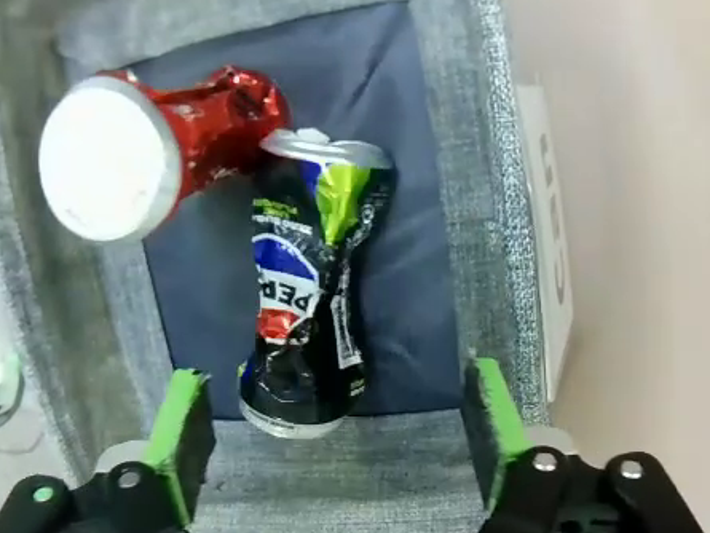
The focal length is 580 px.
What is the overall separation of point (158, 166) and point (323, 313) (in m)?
0.110

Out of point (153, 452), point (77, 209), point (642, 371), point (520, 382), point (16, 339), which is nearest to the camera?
point (153, 452)

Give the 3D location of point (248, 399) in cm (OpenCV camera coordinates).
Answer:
(-4.8, 6.1, 25.6)

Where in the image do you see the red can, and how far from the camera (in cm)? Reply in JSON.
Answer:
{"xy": [152, 146], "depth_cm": 15.5}

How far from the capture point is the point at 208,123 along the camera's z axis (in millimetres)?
186

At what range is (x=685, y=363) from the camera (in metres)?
0.270

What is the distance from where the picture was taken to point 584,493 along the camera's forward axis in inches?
3.72

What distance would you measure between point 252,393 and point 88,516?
16.7cm

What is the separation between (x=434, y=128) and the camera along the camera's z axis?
0.821 ft

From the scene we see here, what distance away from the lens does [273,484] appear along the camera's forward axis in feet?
0.962

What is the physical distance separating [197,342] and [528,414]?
0.591 feet

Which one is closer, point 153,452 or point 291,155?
point 153,452

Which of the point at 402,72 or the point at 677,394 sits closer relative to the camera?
the point at 402,72

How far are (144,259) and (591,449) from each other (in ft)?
0.870

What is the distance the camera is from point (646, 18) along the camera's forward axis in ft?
0.753

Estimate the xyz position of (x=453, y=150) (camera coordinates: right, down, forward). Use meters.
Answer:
(0.044, -0.051, 0.250)

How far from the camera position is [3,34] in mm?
216

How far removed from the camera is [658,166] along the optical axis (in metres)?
0.248

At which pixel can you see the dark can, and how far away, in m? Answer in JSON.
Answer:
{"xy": [307, 296], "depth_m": 0.240}
